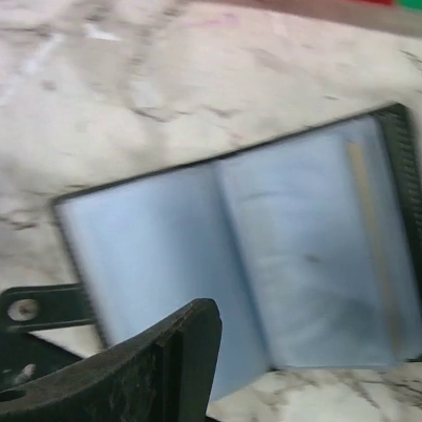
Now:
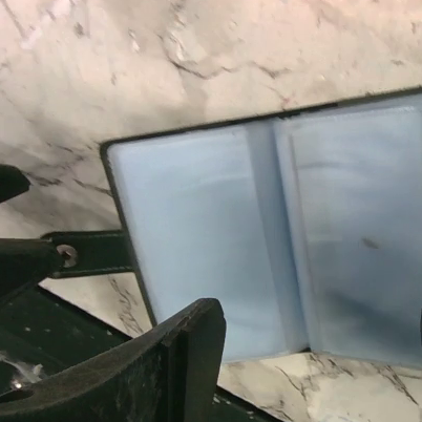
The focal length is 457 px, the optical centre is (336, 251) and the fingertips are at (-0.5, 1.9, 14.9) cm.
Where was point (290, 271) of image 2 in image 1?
[245, 296]
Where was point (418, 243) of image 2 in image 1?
[352, 254]
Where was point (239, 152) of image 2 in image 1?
[187, 193]
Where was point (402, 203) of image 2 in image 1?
[334, 220]
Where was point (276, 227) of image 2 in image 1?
[227, 257]
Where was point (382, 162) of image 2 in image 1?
[312, 186]
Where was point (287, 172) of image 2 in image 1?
[233, 205]
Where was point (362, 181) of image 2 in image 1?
[298, 204]
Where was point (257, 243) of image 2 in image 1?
[213, 273]
